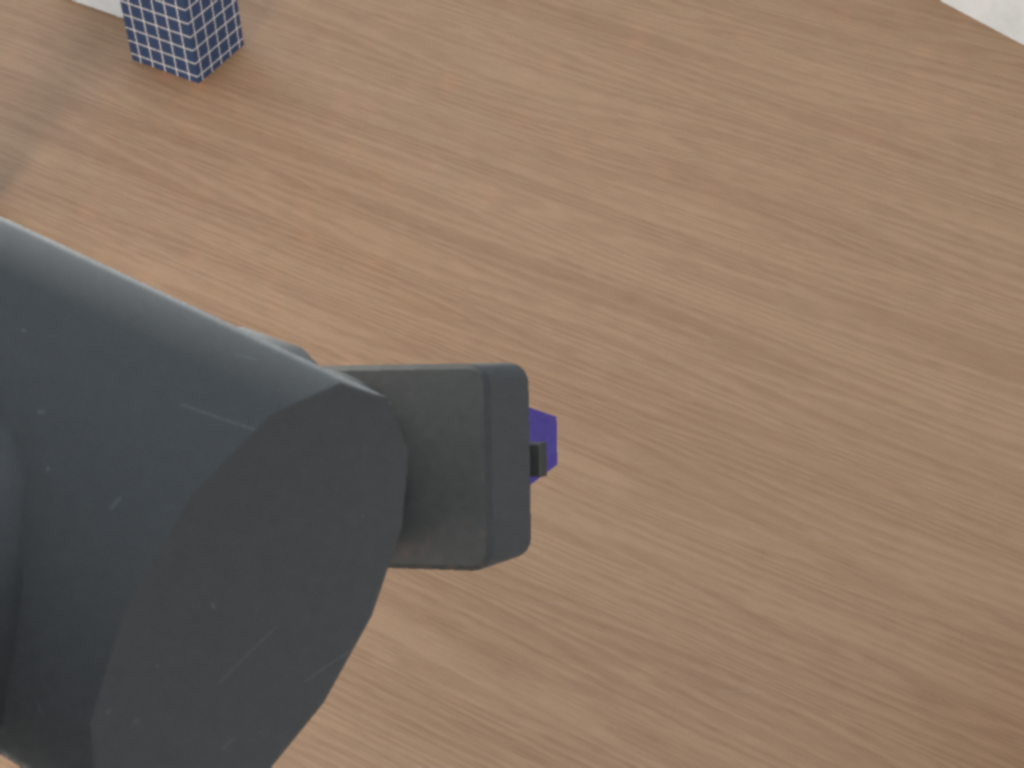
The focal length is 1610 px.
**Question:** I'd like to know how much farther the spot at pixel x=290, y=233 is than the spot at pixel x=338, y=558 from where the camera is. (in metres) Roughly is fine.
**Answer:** 1.9 meters

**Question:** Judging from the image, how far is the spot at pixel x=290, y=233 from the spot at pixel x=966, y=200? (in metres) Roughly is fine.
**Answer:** 0.9 meters

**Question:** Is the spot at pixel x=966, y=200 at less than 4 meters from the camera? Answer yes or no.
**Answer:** yes

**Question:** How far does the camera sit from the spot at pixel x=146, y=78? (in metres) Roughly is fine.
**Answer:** 2.5 meters

